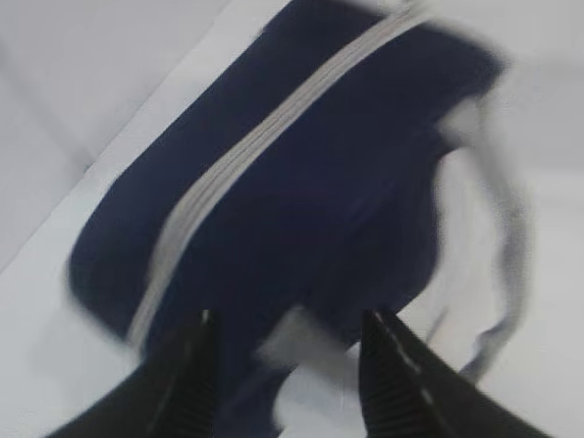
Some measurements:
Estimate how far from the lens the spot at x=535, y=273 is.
35.3 centimetres
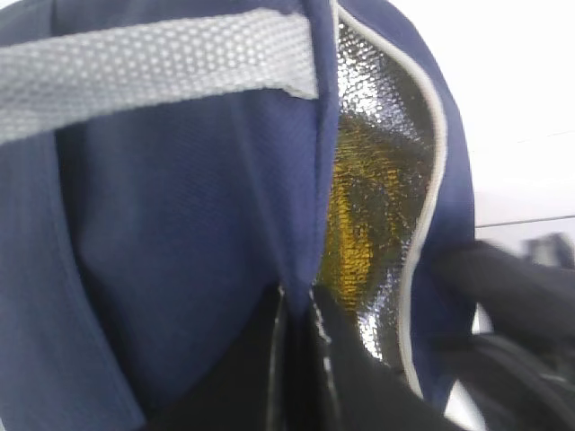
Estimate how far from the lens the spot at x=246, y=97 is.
10.0 centimetres
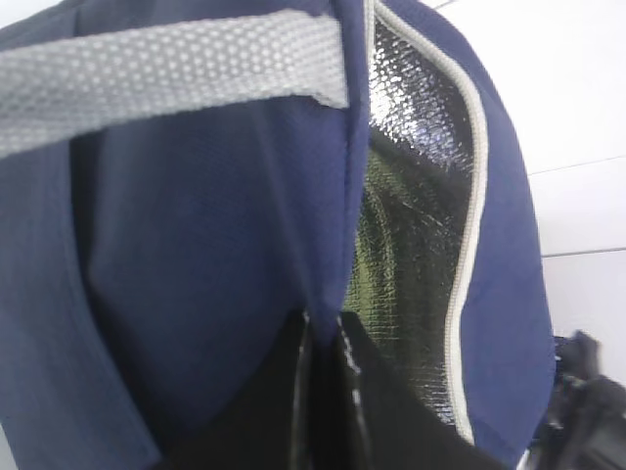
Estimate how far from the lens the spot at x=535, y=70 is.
71.3 centimetres
